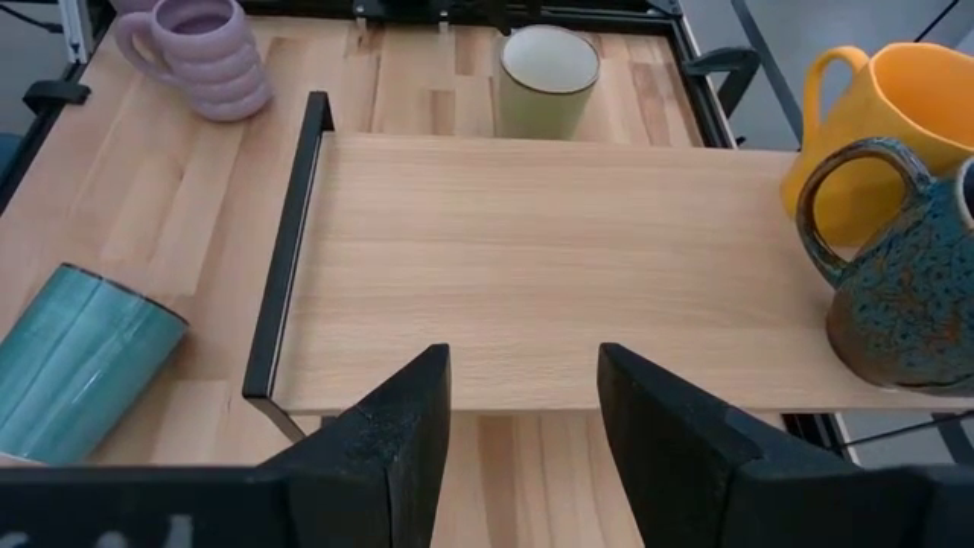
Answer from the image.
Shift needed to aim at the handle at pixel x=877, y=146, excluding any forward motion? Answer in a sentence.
Jog 18.1 cm to the right and 3.1 cm up.
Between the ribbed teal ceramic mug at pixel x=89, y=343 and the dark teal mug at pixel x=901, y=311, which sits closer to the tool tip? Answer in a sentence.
Pretty sure it's the dark teal mug.
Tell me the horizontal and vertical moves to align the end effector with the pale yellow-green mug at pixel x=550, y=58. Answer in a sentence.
You'd go 4.6 cm to the right and 8.2 cm up.
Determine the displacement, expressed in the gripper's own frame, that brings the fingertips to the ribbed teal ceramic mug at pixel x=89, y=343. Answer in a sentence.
Measured from the fingertips in the end effector's frame, the ribbed teal ceramic mug at pixel x=89, y=343 lies 27.1 cm to the left, 9.9 cm down and 19.0 cm forward.
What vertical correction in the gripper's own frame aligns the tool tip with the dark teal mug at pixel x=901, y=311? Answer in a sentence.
In the gripper's own frame, the vertical correction needed to align with the dark teal mug at pixel x=901, y=311 is 4.3 cm down.
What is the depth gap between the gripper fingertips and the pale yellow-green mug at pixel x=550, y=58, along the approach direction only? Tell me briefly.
Roughly 37.5 cm.
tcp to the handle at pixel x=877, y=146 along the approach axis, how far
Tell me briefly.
Something like 15.1 cm.
